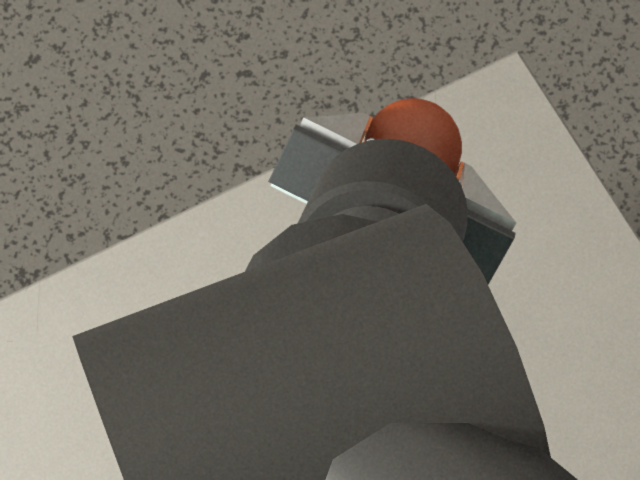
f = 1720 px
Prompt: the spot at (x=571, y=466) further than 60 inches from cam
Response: Nope.

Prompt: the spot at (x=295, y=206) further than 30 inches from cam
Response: Yep.

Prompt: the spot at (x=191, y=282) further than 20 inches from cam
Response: Yep.

